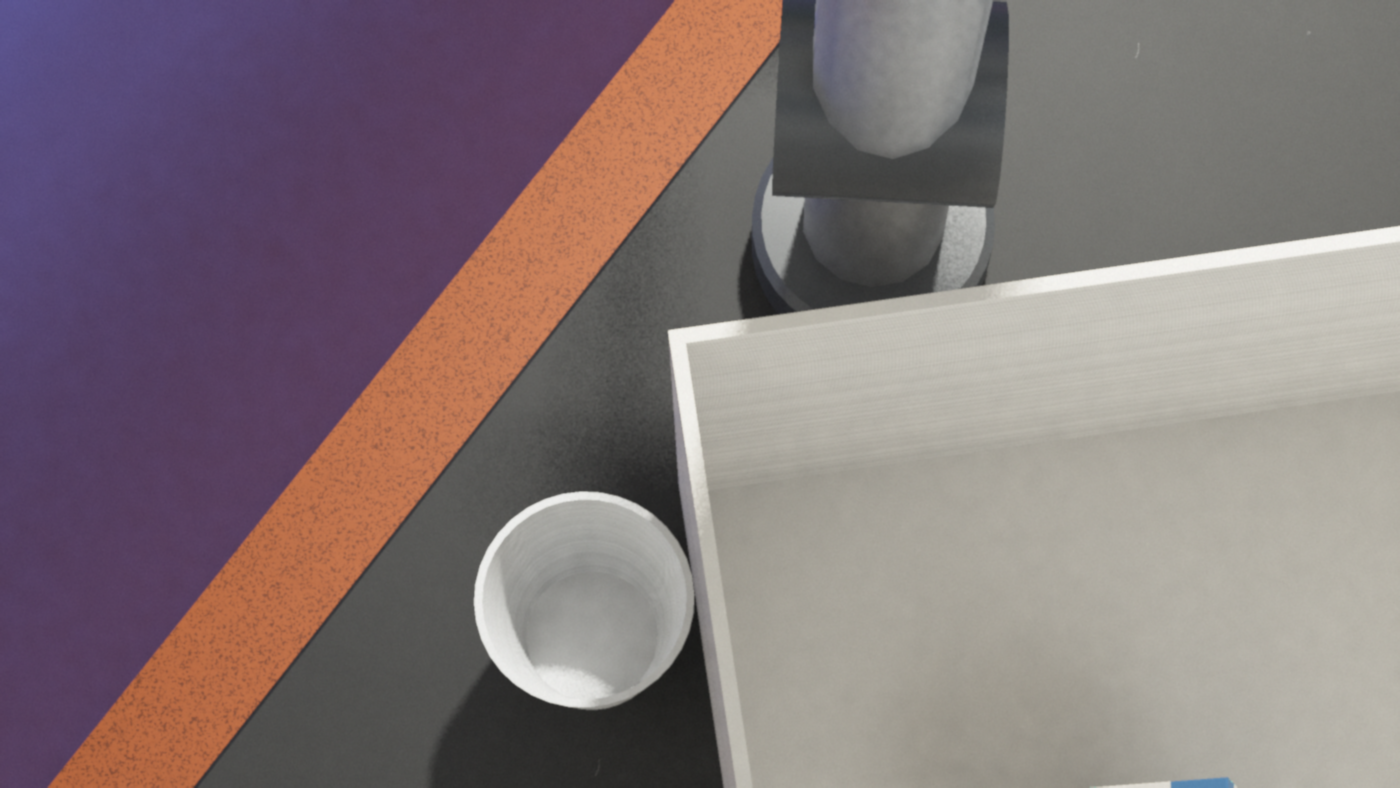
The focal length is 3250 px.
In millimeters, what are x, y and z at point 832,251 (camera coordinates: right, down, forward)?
(54, -58, 1329)

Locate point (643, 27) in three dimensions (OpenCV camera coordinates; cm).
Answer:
(-3.7, -24.0, 213.1)

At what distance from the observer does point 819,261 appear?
4.443 ft

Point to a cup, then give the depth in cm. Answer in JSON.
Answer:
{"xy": [584, 600], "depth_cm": 134.8}

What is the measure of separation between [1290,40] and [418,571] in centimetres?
44.3

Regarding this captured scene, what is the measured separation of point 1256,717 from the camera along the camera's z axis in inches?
52.45

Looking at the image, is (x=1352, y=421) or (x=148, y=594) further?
(x=148, y=594)

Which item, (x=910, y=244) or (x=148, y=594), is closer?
(x=910, y=244)

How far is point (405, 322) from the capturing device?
2.072 metres

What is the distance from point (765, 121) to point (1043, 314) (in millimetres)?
262

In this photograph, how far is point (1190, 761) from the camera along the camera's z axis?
132.8 cm

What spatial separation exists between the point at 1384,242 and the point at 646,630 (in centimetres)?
35.8

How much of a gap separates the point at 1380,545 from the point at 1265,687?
78mm

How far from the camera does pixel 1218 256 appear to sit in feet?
3.803

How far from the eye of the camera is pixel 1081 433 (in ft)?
4.460

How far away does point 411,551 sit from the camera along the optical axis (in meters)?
1.358

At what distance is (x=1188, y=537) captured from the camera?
135.3cm

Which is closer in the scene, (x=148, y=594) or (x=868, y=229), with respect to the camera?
(x=868, y=229)
